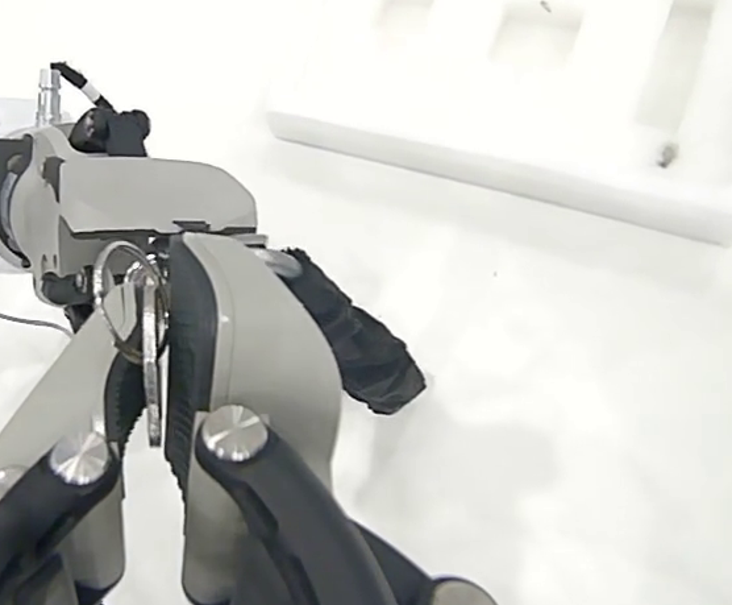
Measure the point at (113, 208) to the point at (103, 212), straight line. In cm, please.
0.4
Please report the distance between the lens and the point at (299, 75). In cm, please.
47.4
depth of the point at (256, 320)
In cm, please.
9.5
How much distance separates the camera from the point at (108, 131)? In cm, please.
20.3
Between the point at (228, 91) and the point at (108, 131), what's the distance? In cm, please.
34.5
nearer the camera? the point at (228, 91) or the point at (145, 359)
point at (145, 359)
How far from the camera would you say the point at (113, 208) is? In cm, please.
16.6
